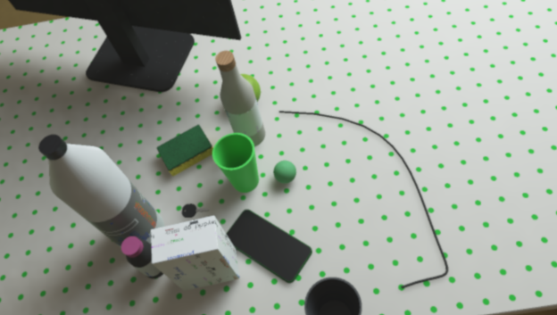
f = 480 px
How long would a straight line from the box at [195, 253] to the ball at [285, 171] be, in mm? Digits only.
245

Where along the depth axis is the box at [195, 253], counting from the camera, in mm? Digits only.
686

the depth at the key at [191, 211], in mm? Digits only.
889

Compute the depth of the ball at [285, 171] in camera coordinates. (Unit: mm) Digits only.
861

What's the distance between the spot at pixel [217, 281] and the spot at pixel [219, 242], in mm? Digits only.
135

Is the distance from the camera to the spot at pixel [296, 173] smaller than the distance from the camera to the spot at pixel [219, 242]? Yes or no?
No

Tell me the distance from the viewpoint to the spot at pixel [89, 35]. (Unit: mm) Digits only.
1163

